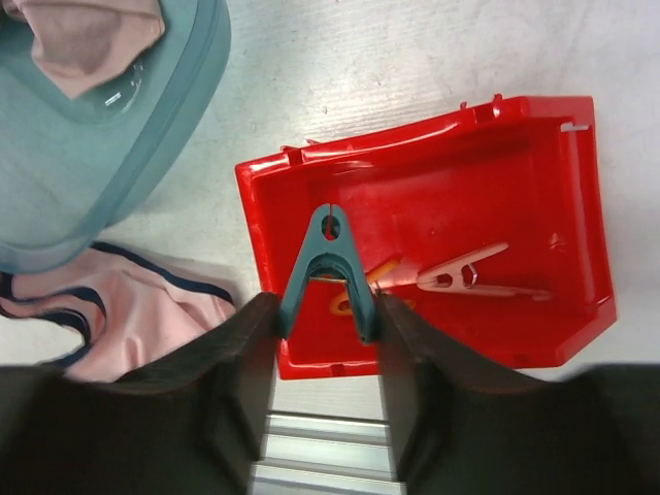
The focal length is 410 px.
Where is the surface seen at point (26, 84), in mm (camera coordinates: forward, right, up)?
(334, -251, 135)

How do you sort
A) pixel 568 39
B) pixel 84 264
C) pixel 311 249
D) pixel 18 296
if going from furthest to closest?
1. pixel 84 264
2. pixel 18 296
3. pixel 568 39
4. pixel 311 249

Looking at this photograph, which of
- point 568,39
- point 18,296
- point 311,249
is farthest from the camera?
point 18,296

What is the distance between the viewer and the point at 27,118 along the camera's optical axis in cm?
33.9

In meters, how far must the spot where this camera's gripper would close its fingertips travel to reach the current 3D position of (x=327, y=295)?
0.104

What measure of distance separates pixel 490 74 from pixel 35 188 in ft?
1.219

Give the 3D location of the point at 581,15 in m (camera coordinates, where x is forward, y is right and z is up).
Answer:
(0.223, 0.141, 0.128)

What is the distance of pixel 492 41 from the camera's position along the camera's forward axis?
0.237 m

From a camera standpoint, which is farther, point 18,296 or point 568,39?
point 18,296

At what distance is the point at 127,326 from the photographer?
11.65 inches

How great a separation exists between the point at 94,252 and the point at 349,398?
23.7 centimetres

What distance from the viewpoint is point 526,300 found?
23.7 cm

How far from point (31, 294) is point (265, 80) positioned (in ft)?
0.713

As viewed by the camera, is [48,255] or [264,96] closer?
[48,255]

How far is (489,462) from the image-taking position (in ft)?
0.171

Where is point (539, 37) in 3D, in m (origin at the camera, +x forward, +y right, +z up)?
(0.230, 0.121, 0.119)

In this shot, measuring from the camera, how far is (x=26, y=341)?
38.4 centimetres

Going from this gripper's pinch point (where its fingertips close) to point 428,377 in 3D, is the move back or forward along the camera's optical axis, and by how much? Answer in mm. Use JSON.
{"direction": "back", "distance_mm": 77}

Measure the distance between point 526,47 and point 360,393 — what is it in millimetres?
249

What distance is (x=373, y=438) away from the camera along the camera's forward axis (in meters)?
0.300

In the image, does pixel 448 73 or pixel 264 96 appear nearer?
pixel 448 73

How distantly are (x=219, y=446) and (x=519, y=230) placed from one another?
22.5cm

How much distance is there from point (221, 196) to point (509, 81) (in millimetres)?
206

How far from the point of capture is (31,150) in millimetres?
344

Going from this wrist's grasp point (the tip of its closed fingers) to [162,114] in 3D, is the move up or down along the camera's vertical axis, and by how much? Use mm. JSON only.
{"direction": "up", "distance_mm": 87}

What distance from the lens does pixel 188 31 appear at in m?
0.287

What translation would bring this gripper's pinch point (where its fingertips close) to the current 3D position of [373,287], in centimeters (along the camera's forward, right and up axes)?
(12.3, 3.4, -0.9)
